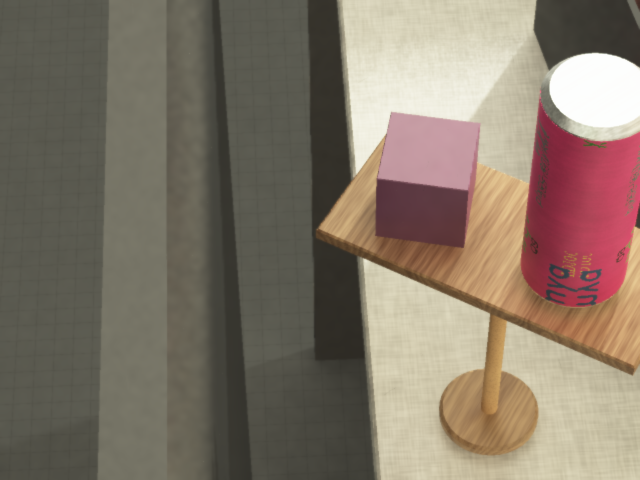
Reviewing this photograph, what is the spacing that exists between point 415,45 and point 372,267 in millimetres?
191

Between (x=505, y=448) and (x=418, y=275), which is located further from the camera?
(x=505, y=448)

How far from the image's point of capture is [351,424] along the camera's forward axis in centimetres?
221.8

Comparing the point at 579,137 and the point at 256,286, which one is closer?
the point at 579,137

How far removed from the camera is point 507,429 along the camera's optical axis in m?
1.11

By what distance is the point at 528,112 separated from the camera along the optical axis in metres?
1.27

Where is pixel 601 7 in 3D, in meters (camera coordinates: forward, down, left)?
(1.146, -0.137, -0.165)

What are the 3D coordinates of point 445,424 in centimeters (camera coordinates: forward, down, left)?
(111.3, 10.5, -7.2)

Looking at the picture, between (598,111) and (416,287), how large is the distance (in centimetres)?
32.9

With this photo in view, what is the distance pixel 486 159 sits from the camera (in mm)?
1245

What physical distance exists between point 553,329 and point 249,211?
4.816ft

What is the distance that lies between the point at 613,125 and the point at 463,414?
295 mm

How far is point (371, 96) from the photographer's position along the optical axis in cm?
128.0

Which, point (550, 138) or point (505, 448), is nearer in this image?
point (550, 138)

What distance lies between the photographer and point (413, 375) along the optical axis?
1.14m

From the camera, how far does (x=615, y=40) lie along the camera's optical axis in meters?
1.13

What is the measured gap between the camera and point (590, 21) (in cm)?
117.4
